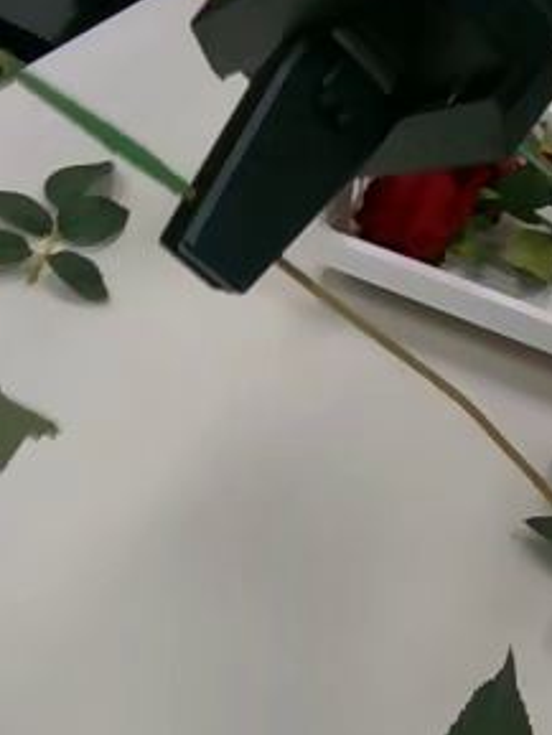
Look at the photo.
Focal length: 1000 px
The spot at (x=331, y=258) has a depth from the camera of 657 millimeters.
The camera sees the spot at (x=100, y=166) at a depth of 727 millimeters.
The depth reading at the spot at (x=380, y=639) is 466 millimeters.
